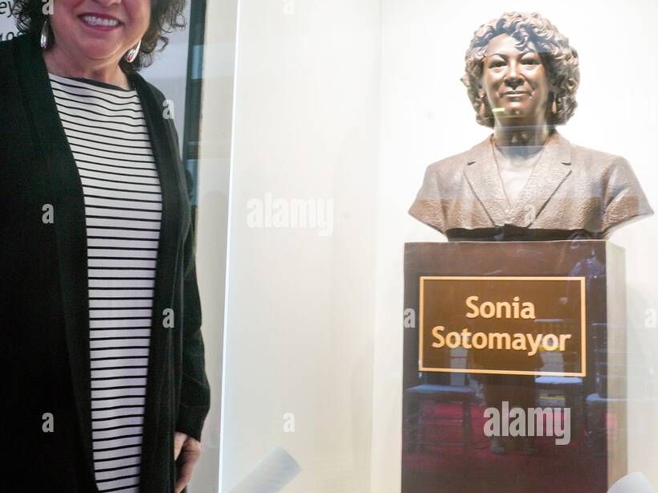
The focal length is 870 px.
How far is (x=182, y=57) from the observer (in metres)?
2.62

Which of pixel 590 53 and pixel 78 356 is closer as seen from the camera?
pixel 78 356

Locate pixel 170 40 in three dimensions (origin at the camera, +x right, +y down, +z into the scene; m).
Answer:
(-0.47, -0.62, 2.60)

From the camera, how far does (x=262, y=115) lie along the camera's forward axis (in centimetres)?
275

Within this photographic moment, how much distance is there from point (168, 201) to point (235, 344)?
52 centimetres

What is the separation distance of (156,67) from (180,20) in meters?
0.16

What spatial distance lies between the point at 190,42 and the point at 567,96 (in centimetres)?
115

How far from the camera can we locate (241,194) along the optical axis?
2.67 meters

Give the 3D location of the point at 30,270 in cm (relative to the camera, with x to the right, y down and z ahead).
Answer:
(-78, 6, 226)

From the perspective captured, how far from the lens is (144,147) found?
2.43 m

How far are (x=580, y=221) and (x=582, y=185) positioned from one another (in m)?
0.11

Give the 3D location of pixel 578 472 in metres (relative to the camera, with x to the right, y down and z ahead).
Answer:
(0.67, 0.61, 2.39)

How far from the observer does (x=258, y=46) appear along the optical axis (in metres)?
2.76

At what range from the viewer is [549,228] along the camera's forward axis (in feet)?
8.27

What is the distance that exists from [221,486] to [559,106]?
4.98 feet

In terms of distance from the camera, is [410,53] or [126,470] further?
[410,53]

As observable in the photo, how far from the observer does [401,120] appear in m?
2.97

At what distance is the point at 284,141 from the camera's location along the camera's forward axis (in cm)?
279

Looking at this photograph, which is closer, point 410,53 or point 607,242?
point 607,242

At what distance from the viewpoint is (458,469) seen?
2.50m

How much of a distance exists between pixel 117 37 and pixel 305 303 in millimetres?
1005
